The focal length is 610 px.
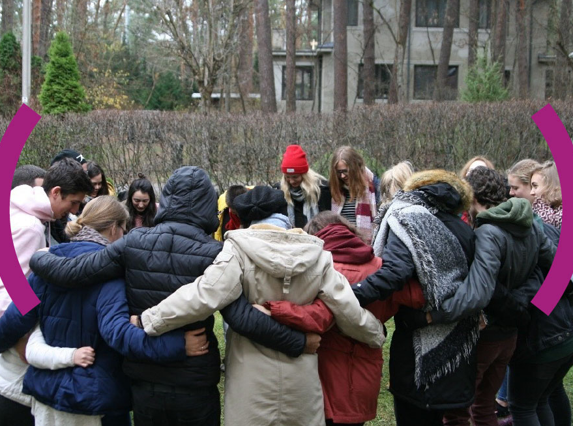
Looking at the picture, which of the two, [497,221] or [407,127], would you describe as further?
[407,127]

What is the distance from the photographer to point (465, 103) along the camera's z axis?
47.5 feet

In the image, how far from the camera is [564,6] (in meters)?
22.1

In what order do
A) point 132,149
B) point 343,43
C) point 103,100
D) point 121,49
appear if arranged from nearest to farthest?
point 132,149 → point 343,43 → point 103,100 → point 121,49

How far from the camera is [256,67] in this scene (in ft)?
144

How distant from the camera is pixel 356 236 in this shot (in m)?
3.36

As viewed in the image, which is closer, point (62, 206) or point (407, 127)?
point (62, 206)

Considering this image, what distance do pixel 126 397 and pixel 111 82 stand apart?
29722mm

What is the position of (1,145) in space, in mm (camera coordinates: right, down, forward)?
(-1626, -385, 3457)

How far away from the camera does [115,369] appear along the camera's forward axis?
3122 millimetres

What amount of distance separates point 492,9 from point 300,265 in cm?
2972

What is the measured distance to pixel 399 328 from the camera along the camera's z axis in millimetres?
3467

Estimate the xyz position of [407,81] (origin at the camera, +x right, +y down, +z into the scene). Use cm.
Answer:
(636, -692, 3190)

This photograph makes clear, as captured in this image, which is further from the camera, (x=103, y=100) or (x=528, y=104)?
(x=103, y=100)

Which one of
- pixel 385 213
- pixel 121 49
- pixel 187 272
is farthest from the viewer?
pixel 121 49

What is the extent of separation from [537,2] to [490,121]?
22345 millimetres

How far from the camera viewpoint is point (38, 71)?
22.2 metres

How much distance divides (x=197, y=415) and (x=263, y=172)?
9.94 meters

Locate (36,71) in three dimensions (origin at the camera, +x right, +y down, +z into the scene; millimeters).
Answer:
(-9157, -5187, 22142)

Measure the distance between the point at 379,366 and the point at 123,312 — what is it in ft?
4.69

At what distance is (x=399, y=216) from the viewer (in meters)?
3.35

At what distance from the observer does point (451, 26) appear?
25.6 metres

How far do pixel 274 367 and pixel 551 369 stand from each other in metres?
1.79
